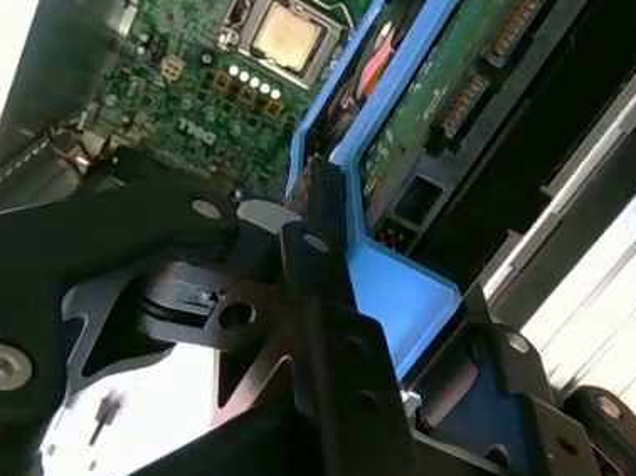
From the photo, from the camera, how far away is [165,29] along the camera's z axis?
420mm

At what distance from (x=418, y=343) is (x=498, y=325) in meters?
0.017

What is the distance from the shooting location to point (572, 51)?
0.394ft

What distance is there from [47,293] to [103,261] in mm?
11

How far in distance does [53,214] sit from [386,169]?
0.074 metres

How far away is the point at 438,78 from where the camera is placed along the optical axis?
5.32 inches

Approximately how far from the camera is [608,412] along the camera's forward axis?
0.367 feet

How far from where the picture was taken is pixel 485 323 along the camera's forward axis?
12.7cm

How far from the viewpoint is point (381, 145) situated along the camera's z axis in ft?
0.503

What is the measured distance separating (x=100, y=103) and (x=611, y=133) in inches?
12.39

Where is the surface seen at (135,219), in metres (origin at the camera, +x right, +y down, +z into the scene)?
(-0.027, -0.003, 0.099)

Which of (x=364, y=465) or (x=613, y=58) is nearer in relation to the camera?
(x=364, y=465)

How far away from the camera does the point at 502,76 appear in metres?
0.124

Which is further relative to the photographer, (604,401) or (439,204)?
(439,204)

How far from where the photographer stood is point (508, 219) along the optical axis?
0.135m

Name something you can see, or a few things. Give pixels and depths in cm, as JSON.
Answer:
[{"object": "motherboard", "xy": [201, 66], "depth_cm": 42.8}]

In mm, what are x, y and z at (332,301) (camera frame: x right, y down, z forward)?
(2, 10, 101)

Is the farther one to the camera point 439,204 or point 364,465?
point 439,204
